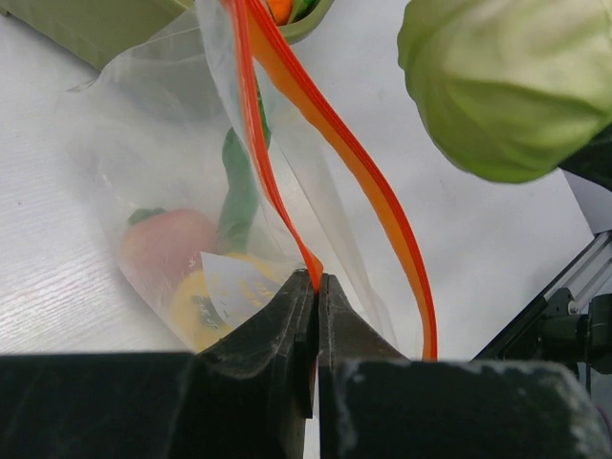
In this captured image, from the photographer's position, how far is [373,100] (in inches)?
20.61

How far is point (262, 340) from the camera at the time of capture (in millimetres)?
87

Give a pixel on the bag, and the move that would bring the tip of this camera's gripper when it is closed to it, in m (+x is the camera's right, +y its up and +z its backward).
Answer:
[141, 173], offset (-0.141, 0.065, -0.205)

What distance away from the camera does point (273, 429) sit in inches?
2.40

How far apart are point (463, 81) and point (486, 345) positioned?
1.549 feet

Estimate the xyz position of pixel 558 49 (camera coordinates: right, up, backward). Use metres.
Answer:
(0.071, 0.051, -0.112)

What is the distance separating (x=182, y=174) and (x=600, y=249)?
0.707 meters

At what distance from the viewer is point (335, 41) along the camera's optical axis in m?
0.517

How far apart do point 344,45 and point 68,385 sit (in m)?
0.551

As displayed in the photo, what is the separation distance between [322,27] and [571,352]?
20.64 inches

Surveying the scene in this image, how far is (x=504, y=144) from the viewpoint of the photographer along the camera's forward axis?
0.434 feet

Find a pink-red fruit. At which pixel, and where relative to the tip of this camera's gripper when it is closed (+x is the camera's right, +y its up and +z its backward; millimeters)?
(164,244), offset (-118, 6, -191)

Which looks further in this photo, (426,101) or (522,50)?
(426,101)

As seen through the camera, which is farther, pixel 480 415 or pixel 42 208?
pixel 42 208

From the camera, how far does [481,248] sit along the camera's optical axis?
1.813ft

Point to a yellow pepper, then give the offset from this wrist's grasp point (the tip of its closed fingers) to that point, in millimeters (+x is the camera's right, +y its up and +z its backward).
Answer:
(192,308), offset (-93, -44, -181)

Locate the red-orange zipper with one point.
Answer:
(352, 163)

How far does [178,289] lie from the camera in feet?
1.085

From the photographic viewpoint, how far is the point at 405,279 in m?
0.475

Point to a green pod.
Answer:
(241,191)

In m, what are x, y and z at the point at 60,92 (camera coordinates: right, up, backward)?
(-0.203, 0.114, -0.357)

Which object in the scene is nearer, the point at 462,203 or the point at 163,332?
the point at 163,332
